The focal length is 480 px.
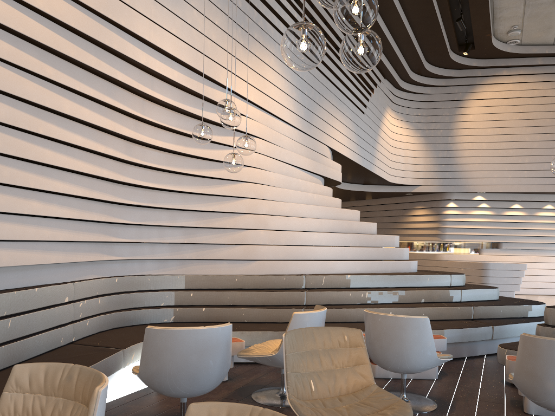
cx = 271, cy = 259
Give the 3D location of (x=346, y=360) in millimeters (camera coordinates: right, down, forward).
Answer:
(458, 623, 2951)

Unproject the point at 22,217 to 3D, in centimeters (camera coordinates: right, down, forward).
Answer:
(-173, -29, 331)

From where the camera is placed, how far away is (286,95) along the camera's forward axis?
20.5 ft

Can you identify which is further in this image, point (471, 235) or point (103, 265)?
point (471, 235)

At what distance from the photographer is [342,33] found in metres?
8.53

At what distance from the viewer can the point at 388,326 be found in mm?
3641

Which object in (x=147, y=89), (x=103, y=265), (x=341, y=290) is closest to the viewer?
(x=147, y=89)

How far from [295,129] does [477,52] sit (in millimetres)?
7358

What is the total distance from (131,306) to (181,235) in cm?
92

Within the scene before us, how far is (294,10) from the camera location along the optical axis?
6370 mm

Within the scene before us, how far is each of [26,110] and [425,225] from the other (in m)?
11.8

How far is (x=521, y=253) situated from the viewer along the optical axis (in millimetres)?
13252

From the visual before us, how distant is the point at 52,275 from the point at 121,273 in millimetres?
1057

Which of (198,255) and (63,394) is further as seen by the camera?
(198,255)

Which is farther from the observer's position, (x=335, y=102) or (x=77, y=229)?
(x=335, y=102)

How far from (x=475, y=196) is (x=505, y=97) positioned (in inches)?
98.9

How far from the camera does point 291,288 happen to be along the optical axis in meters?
5.73

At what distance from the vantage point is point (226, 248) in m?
5.49

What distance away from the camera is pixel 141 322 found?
509 centimetres

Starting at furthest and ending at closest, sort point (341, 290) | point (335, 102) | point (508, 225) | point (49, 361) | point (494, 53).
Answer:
1. point (508, 225)
2. point (494, 53)
3. point (335, 102)
4. point (341, 290)
5. point (49, 361)

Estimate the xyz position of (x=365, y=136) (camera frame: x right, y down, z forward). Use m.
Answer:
(1.90, -2.52, 9.74)

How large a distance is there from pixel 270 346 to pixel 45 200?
216cm

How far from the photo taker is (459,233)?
1300 centimetres
